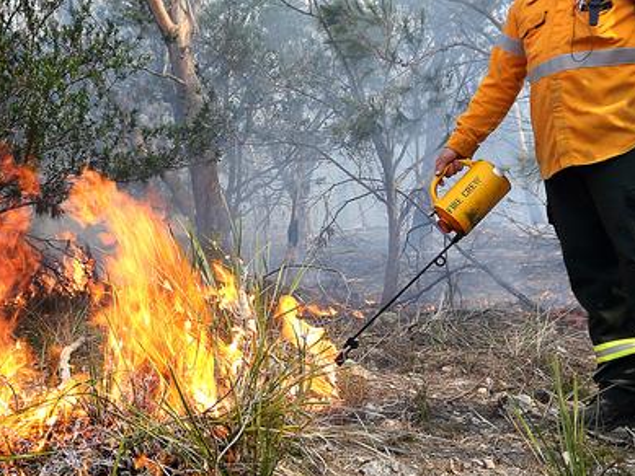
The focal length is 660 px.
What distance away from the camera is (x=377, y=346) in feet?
15.4

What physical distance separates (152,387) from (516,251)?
17759 millimetres

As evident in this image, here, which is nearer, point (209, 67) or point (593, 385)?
point (593, 385)

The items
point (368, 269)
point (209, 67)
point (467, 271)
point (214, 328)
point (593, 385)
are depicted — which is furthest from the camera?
point (368, 269)

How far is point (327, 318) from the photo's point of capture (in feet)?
17.0

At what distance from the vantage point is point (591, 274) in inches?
119

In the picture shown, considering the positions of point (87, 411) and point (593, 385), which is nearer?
point (87, 411)

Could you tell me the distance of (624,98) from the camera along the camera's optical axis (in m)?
2.76

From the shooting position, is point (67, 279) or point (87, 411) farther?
point (67, 279)

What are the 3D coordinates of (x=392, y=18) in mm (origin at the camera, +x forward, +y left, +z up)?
(8925, -961, 2887)

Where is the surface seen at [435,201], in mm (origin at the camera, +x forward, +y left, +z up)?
(3175, -535, 170)

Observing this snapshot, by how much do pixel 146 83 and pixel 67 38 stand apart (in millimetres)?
10059

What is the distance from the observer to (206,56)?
42.0 feet

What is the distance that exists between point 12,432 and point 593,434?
228 cm

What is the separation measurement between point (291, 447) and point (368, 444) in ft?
1.71

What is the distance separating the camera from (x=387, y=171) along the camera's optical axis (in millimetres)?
9055

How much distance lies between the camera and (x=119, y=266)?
4006mm

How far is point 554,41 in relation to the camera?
115 inches

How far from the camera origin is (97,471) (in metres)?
2.22

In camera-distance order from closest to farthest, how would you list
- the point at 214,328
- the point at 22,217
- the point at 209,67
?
the point at 214,328 → the point at 22,217 → the point at 209,67

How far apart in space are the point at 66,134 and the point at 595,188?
11.2ft

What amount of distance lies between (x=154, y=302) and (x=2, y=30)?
2.08m

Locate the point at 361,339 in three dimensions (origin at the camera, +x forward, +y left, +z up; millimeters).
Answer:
(4908, -309, -743)
